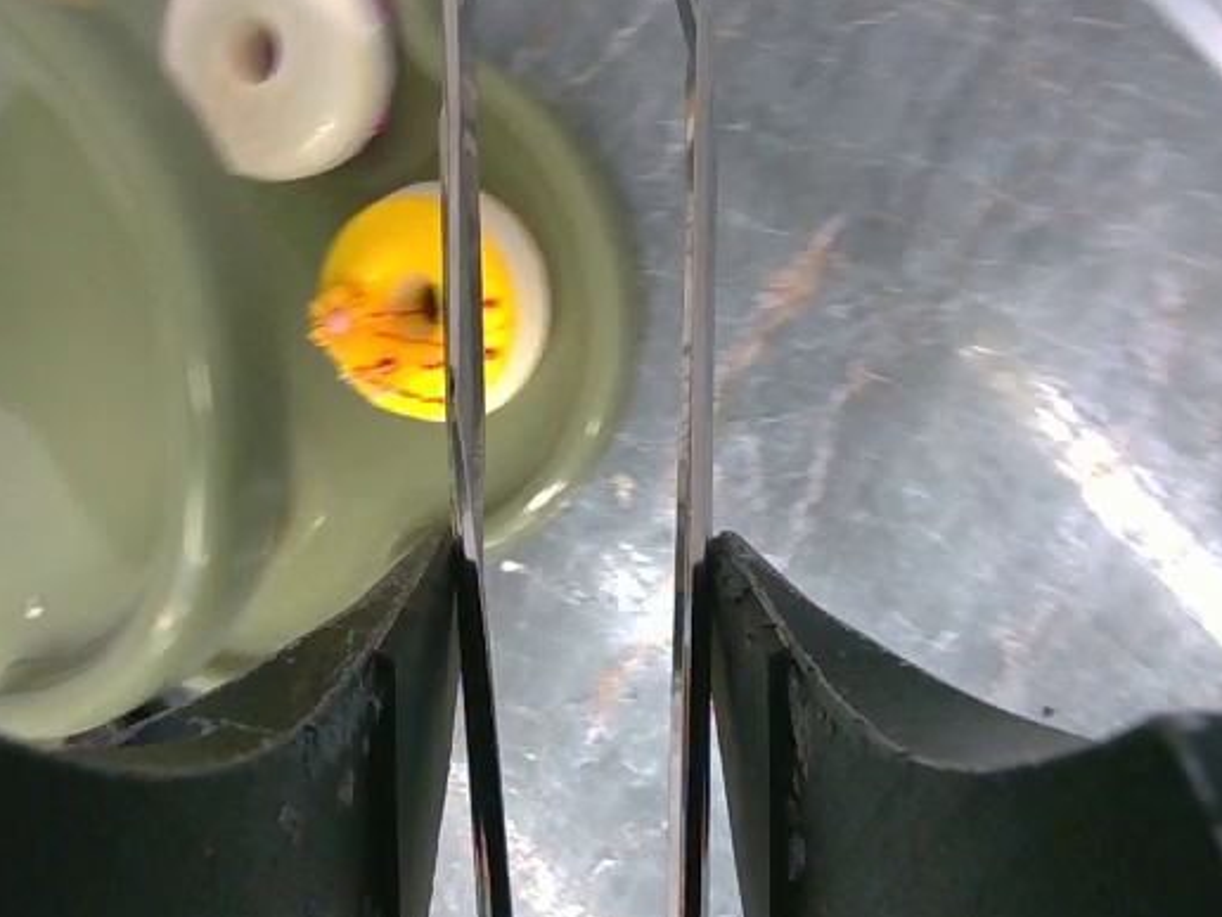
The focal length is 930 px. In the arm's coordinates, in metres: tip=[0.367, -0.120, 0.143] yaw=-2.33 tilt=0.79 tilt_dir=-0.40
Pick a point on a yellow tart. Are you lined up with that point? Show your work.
Yellow tart: at (422, 304)
Where the gripper would land, going straight down: (732, 436)
Error right in the picture ≈ -0.082 m
Error up in the picture ≈ 0.039 m
Picture right, in the arm's axes = (cos(yaw), sin(yaw)) = (cos(-2.33), sin(-2.33)) = (-0.688, -0.725)
Picture up, in the arm's axes = (-sin(yaw), cos(yaw)) = (0.725, -0.688)
Move = error right × picture right + error up × picture up = -0.082 × (-0.688, -0.725) + 0.039 × (0.725, -0.688) = (0.085, 0.033) m
Goal = tip + move = (0.367, -0.120) + (0.085, 0.033) = (0.452, -0.087) m
Distance to move = √(0.085² + 0.033²) = 0.091 m
Lined up (within 0.02 m)? 0.091 ≥ 0.02, so no
